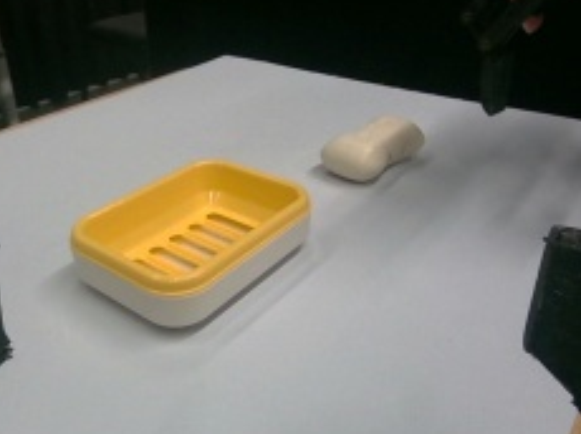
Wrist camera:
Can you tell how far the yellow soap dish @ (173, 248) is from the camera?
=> 332 mm.
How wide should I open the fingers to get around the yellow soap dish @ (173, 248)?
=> 134 mm.
